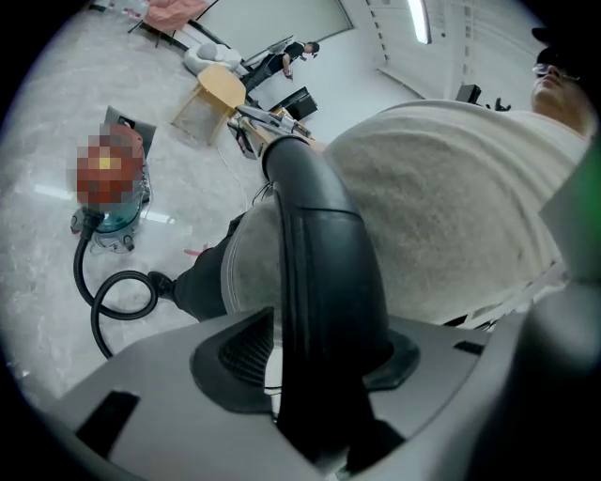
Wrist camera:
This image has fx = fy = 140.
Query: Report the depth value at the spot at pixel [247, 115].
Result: 23.9 cm.
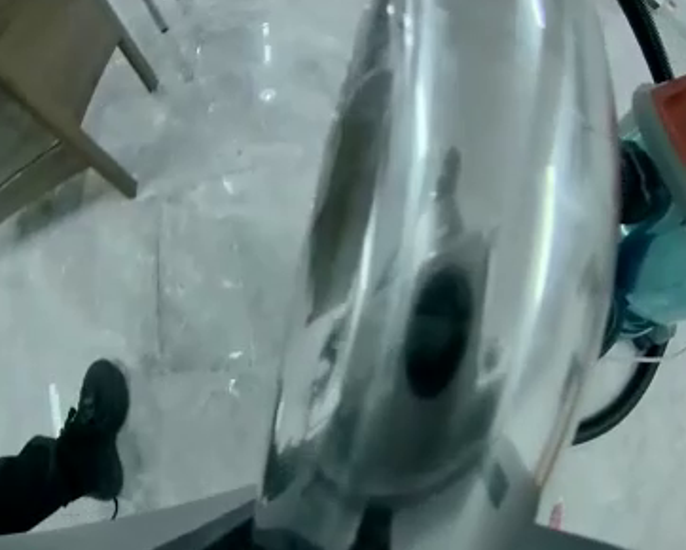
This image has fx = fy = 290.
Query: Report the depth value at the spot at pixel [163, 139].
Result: 66.2 cm.
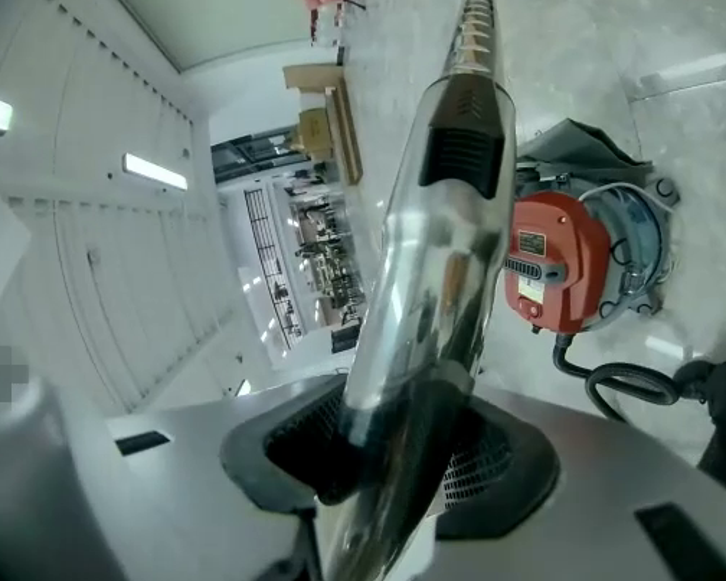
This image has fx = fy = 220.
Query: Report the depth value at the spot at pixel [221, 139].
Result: 398.9 cm.
